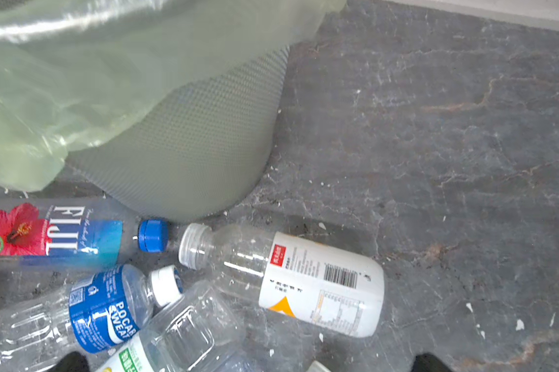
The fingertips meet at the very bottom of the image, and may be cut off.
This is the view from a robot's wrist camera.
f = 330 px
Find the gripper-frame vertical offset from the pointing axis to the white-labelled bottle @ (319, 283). Down 110 mm
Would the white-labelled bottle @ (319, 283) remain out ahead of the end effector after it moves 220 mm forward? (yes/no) No
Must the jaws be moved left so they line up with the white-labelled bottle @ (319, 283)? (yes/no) No
